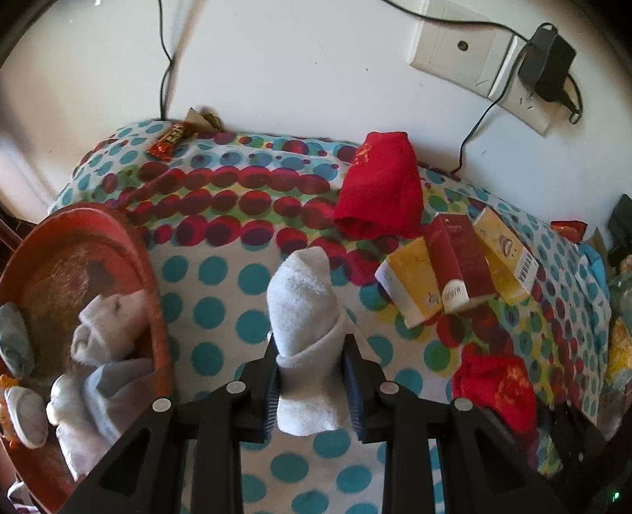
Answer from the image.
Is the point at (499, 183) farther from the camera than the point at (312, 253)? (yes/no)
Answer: yes
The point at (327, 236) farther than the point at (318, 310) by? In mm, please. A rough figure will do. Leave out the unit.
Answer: 108
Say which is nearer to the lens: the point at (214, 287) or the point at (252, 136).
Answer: point at (214, 287)
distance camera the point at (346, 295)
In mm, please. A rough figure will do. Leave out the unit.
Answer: 179
